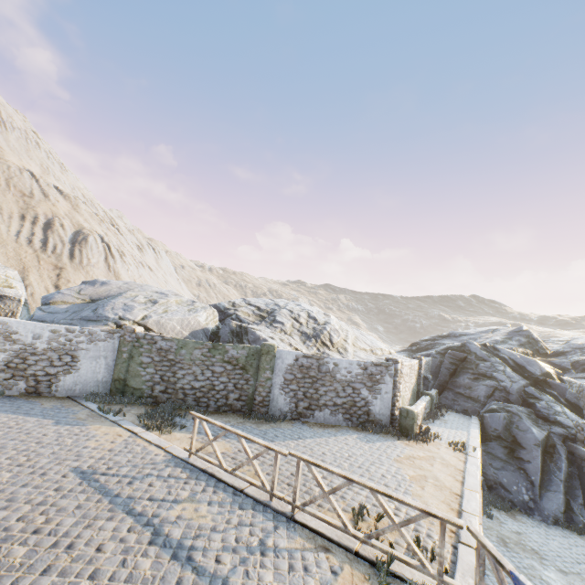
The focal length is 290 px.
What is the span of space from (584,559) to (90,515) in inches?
672

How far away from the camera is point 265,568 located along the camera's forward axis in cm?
496

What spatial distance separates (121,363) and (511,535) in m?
18.0

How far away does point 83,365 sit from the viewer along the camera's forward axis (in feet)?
41.6

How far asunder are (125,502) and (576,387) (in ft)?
77.2

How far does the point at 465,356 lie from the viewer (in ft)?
67.7

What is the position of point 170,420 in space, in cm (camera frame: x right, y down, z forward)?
(-445, 465, 1067)

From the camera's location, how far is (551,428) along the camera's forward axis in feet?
51.0

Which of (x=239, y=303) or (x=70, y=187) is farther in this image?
(x=70, y=187)

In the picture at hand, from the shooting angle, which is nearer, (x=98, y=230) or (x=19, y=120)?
(x=98, y=230)

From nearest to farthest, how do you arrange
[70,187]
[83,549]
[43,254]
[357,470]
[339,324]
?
[83,549]
[357,470]
[339,324]
[43,254]
[70,187]

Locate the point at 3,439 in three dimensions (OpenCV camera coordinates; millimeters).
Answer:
(-8106, 4110, 8195)

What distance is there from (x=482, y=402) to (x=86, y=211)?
2277 inches

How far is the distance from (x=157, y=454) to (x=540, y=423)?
19.1 m

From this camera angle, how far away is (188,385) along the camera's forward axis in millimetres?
13000

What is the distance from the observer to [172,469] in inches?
304

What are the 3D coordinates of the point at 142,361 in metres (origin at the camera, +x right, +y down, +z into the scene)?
(-6.69, 3.07, 13.02)

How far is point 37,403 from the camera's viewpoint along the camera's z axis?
1123 centimetres

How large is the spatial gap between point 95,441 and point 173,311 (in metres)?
8.74

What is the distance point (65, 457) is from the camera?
7.65 meters

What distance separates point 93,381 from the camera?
1276 centimetres

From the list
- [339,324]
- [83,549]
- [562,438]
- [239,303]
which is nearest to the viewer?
[83,549]

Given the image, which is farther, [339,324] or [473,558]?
[339,324]
